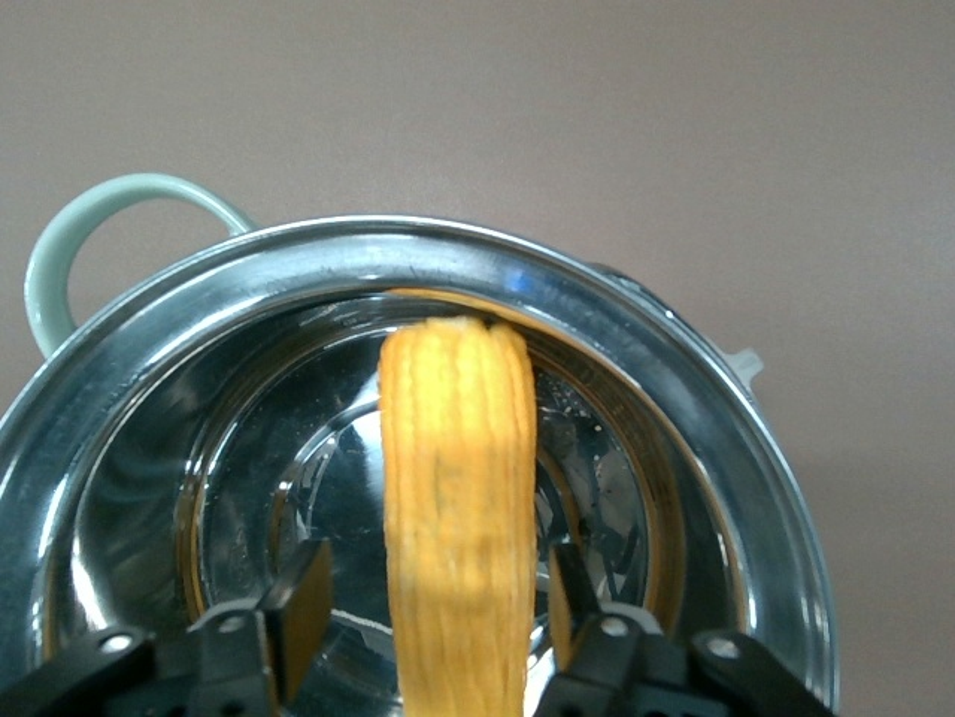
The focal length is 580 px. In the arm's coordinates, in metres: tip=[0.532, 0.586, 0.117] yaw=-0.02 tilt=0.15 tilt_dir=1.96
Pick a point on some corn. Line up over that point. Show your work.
Corn: pixel (458, 414)
Going straight down, the gripper lands at: (443, 571)
Offset right in the image ~ 0.005 m
Offset up in the image ~ 0.044 m
Image right, in the arm's axes = (cos(yaw), sin(yaw)) = (cos(-0.02), sin(-0.02)) = (1.000, -0.020)
Image up, in the arm's axes = (-sin(yaw), cos(yaw)) = (0.020, 1.000)
Move = offset right * image right + offset up * image up = 0.005 * (1.000, -0.020) + 0.044 * (0.020, 1.000) = (0.006, 0.044) m
Goal = tip + move = (0.532, 0.586) + (0.006, 0.044) = (0.538, 0.630) m
Length of the move = sqrt(0.006**2 + 0.044**2) = 0.044 m
Lined up before moving (within 0.02 m)? 0.044 >= 0.02, so no
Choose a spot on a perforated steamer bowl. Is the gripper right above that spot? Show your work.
Perforated steamer bowl: pixel (197, 433)
Going straight down, the gripper lands at: (443, 571)
Offset right in the image ~ -0.090 m
Offset up in the image ~ 0.035 m
Image right, in the arm's axes = (cos(yaw), sin(yaw)) = (cos(-0.02), sin(-0.02)) = (1.000, -0.020)
Image up, in the arm's axes = (-sin(yaw), cos(yaw)) = (0.020, 1.000)
Move = offset right * image right + offset up * image up = -0.090 * (1.000, -0.020) + 0.035 * (0.020, 1.000) = (-0.089, 0.037) m
Goal = tip + move = (0.532, 0.586) + (-0.089, 0.037) = (0.443, 0.623) m
Length of the move = sqrt((-0.089)**2 + 0.037**2) = 0.096 m
Lined up (within 0.02 m)? 0.096 >= 0.02, so no
